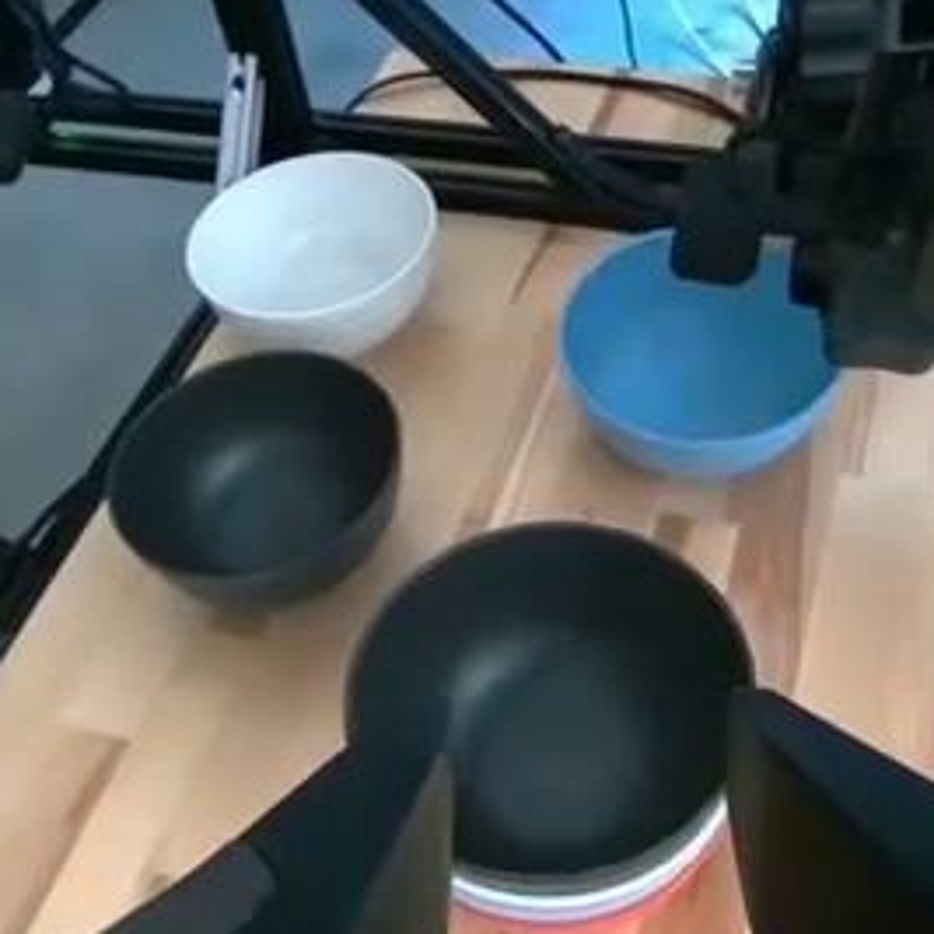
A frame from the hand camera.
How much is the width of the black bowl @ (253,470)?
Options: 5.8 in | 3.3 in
5.8 in
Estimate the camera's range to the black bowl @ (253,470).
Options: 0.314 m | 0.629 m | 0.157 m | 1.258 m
0.629 m
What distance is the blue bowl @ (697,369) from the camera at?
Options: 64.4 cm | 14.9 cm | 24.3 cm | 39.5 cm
64.4 cm
